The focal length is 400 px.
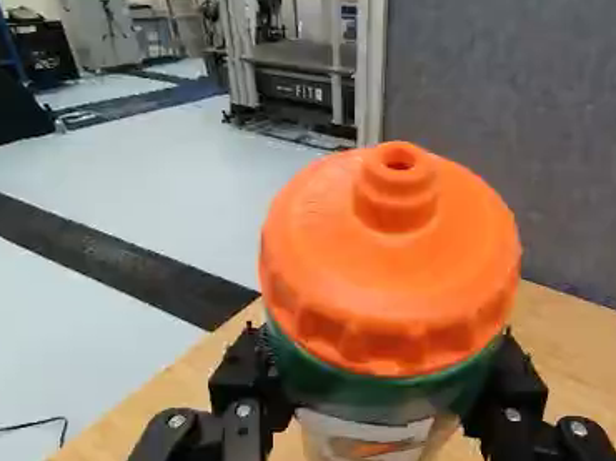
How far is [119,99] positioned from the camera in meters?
4.954

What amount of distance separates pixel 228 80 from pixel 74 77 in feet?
10.845

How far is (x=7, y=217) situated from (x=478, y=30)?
111.89 inches

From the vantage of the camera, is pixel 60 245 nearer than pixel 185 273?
No

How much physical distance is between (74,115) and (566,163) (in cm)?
487.4

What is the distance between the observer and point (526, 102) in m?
0.536

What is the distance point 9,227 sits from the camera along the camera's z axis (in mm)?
2485

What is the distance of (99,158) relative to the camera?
10.976ft

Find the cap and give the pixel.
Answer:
(393, 253)

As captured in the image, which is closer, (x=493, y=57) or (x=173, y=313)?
(x=493, y=57)

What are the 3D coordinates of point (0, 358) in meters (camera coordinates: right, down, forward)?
(-1.101, 0.469, 1.608)

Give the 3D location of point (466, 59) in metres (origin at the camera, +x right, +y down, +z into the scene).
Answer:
(0.236, -0.257, 0.568)

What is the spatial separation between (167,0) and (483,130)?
720.2 centimetres

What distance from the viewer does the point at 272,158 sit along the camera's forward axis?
3138mm

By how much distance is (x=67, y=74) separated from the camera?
5.576 metres

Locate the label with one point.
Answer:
[363, 441]

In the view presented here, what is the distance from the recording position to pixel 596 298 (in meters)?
0.578

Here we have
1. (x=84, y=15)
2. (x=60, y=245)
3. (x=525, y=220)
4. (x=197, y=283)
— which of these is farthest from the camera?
(x=84, y=15)

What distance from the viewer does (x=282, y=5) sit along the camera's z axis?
6.976 metres

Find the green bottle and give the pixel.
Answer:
[387,345]
